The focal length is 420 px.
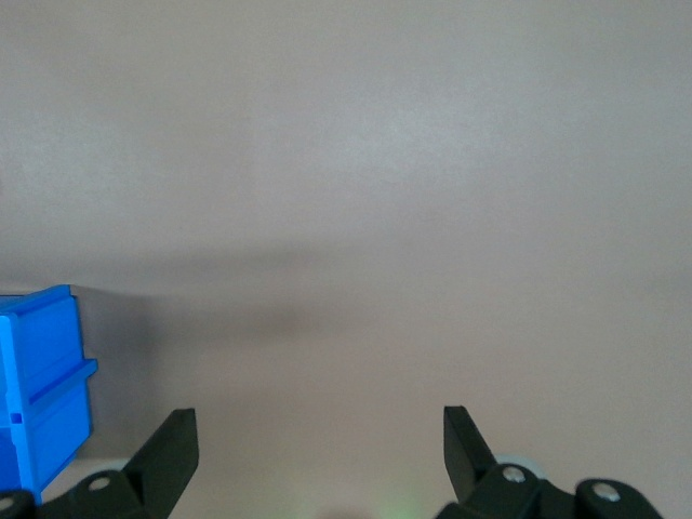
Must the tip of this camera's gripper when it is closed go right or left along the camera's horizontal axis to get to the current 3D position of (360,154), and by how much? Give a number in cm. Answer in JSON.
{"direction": "right", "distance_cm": 2.8}

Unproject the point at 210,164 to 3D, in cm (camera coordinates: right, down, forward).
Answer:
(-19.2, -13.4, 57.9)

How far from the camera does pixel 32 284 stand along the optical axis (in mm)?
604

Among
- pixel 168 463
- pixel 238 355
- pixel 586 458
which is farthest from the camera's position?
pixel 586 458

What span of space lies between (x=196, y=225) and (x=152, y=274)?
0.10 m

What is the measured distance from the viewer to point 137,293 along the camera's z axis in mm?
609

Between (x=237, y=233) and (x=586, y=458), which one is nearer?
(x=237, y=233)

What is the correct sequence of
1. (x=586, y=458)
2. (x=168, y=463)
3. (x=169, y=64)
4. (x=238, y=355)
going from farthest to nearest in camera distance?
(x=586, y=458)
(x=238, y=355)
(x=169, y=64)
(x=168, y=463)

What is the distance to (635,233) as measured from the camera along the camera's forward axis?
0.61 metres

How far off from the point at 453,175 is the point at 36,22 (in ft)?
1.93

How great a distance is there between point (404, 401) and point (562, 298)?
0.933ft

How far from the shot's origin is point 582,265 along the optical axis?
614mm

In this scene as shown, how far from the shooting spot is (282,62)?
1.827ft

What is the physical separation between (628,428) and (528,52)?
0.59m

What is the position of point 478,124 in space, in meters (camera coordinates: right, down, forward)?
(0.179, -0.188, 0.576)

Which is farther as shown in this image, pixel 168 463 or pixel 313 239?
pixel 313 239

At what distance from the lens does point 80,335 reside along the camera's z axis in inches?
24.25

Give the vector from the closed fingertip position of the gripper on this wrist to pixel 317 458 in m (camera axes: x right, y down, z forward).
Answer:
(-0.039, 0.255, 0.498)

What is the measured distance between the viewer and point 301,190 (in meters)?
0.59

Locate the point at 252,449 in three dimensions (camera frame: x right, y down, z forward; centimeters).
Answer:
(-15.2, 29.7, 65.7)

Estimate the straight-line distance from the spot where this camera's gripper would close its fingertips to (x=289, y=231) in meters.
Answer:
0.45

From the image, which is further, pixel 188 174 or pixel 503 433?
pixel 503 433

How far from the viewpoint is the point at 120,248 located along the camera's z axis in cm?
59.7

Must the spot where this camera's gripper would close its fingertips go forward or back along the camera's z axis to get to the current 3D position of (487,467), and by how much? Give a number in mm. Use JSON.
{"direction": "back", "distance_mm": 51}

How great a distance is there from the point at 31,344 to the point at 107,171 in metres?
0.24

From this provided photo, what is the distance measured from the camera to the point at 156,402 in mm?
641

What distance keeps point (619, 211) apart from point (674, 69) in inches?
7.84
